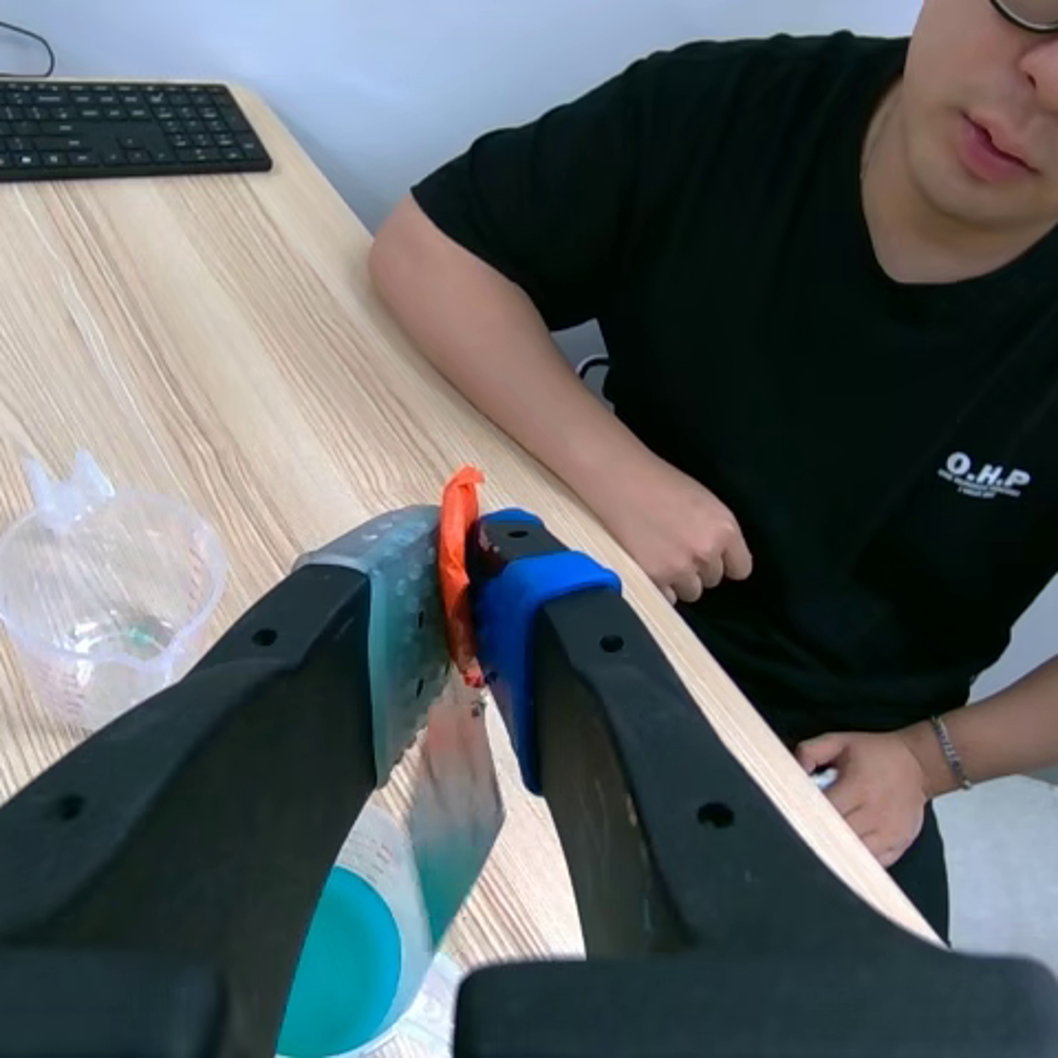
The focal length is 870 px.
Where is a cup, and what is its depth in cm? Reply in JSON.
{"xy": [104, 583], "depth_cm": 45.1}
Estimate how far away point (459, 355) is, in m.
0.624
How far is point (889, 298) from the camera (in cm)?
54.1
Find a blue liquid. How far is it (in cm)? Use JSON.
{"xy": [360, 1003], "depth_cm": 34.9}
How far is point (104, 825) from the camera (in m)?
0.061
